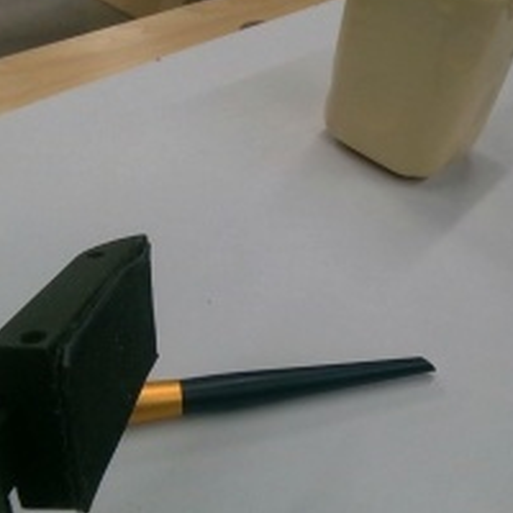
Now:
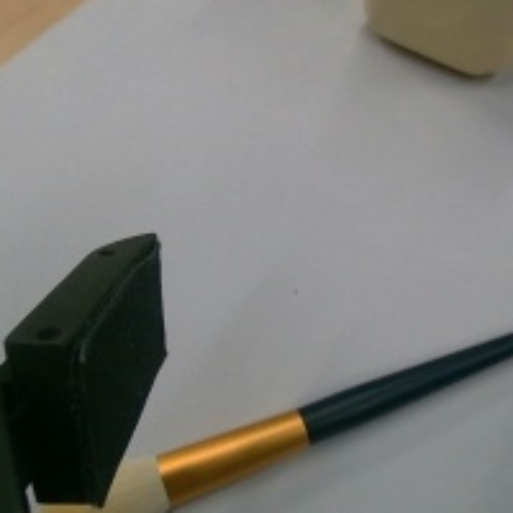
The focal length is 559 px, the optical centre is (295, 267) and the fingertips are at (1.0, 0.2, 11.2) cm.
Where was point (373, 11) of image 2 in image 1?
[329, 117]
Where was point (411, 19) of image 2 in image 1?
[358, 123]
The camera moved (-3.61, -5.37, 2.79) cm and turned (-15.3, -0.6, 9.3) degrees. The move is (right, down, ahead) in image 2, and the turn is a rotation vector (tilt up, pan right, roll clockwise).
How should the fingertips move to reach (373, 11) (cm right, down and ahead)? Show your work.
Same point in image 1: (329, 117)
Lens distortion: small
With the camera's turn undone = (329, 117) rotated by (15.3, 0.6, -9.3) degrees = (299, -64)
Disparity in y = -64 − 11 = -75 px
Pixels from centre = -64 − 267 = -331 px
Depth = (focal length × move down − pixels from centre × move ahead) / disparity = (559 × (-5.37) − (-331) × 2.79) / (-75) = (-3001.83 − (-923.49)) / (-75) = -2078.34 / (-75) = 27.7 cm
Right of the camera = (x − centre x) × depth / focal length = (373 − 295) × 27.7 / 559 = 3.9 cm
Down from the camera = (y − centre y) × depth / focal length = (11 − 267) × 27.7 / 559 = -12.7 cm
From the fingertips = (right, down, depth) − fingertips = (3.9, -12.7, 27.7) − (1.0, 0.2, 11.2) = (2.9, -12.9, 16.5) cm
Between the fingers? no
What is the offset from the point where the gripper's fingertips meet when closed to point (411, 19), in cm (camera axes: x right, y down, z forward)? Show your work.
Same point in image 1: (358, 123)
Lens distortion: small
With the camera's turn undone = (358, 123) rotated by (15.3, 0.6, -9.3) degrees = (332, -62)
Disparity in y = -62 − 19 = -81 px
Pixels from centre = -62 − 267 = -329 px
Depth = (focal length × move down − pixels from centre × move ahead) / disparity = (559 × (-5.37) − (-329) × 2.79) / (-81) = (-3001.83 − (-917.91)) / (-81) = -2083.92 / (-81) = 25.7 cm
Right of the camera = (x − centre x) × depth / focal length = (411 − 295) × 25.7 / 559 = 5.3 cm
Down from the camera = (y − centre y) × depth / focal length = (19 − 267) × 25.7 / 559 = -11.4 cm
From the fingertips = (right, down, depth) − fingertips = (5.3, -11.4, 25.7) − (1.0, 0.2, 11.2) = (4.3, -11.6, 14.5) cm
Between the fingers? no
